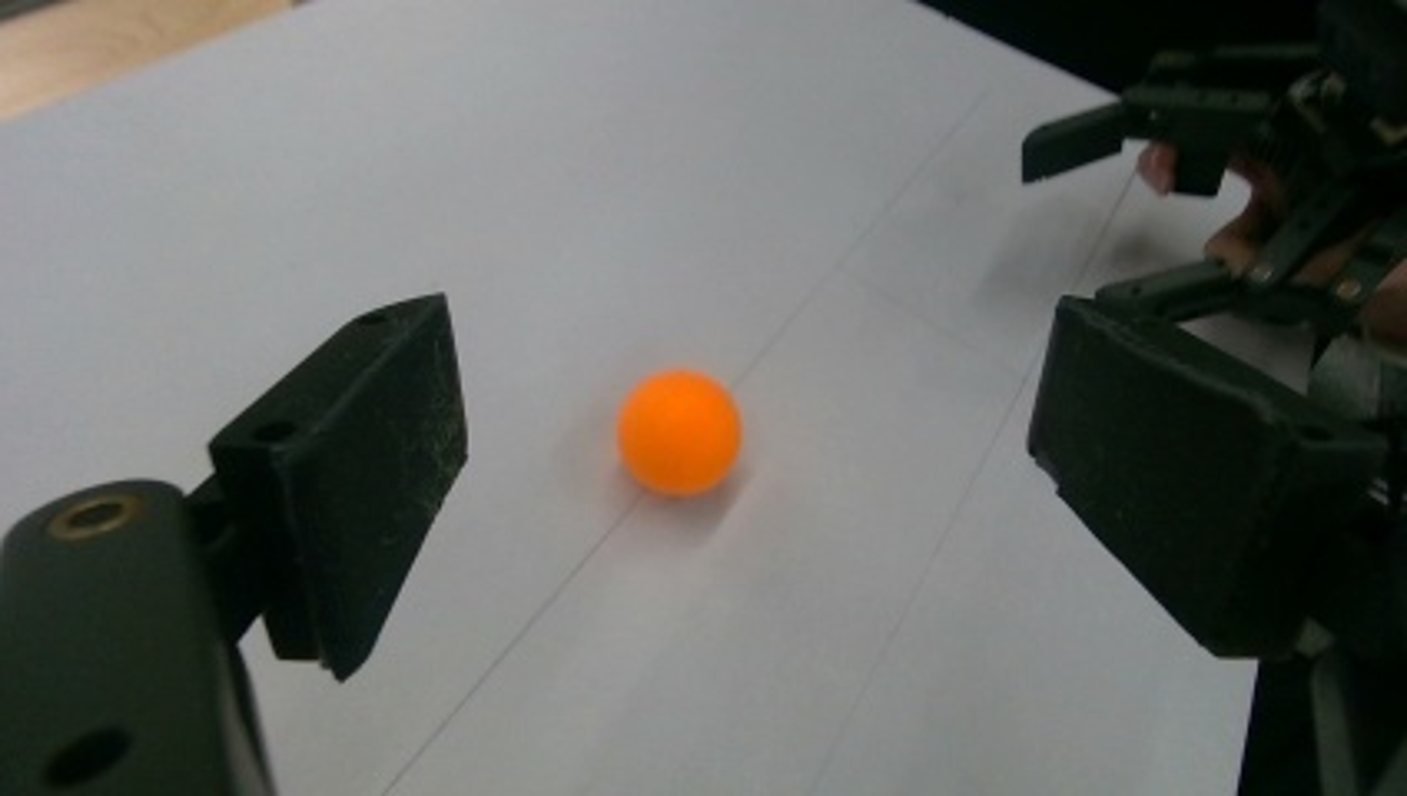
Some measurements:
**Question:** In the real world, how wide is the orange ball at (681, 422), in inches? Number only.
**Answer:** 1.5

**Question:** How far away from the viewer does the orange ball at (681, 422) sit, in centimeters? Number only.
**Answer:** 21.7

